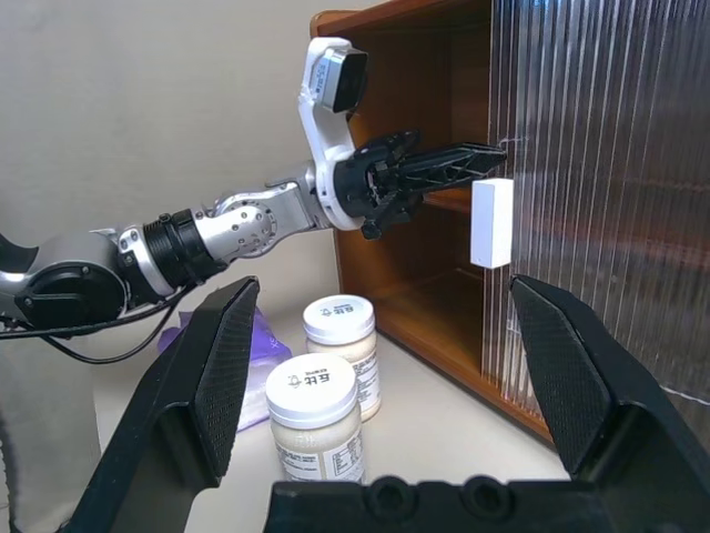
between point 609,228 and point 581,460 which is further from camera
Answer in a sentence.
Looking at point 609,228 and point 581,460, the one further back is point 609,228.
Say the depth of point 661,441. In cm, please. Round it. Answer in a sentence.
The estimated depth of point 661,441 from the camera is 6cm.
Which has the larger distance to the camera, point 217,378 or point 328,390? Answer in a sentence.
Of point 217,378 and point 328,390, the more distant from the viewpoint is point 328,390.
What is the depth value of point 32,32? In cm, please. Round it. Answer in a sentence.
Point 32,32 has a depth from the camera of 88cm.
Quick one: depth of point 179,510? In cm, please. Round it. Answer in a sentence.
Along the camera's viewing axis, point 179,510 is 7cm out.
